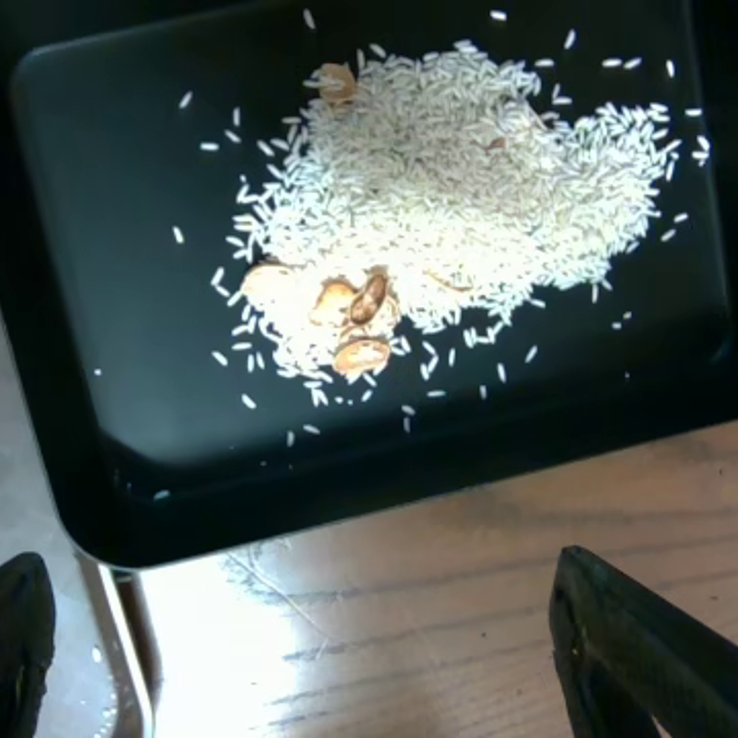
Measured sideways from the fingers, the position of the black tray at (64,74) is seventy-nine millimetres left.
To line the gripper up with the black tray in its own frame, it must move sixty-eight millimetres up.
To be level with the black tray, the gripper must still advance one hundred seventy-nine millimetres.
